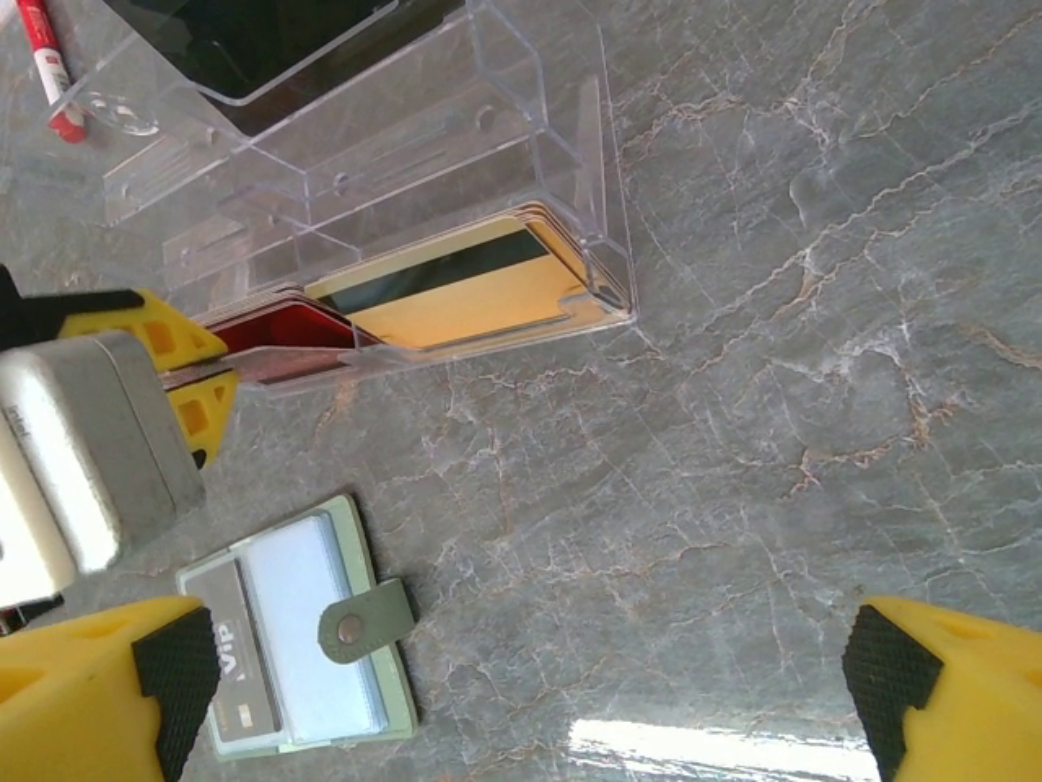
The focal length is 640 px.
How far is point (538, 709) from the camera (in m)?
0.232
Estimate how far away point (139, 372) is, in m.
0.128
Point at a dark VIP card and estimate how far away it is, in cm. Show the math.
Position in the image: (245, 704)
Edges: (207, 568), (252, 737)
Size in the image = sqrt((252 - 207)^2 + (737 - 568)^2) = 175 px
Real size ≈ 8.7 cm
Distance = focal length * real size / size in the image = 640 * 8.7 / 175 = 31.8 cm
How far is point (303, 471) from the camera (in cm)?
30.1
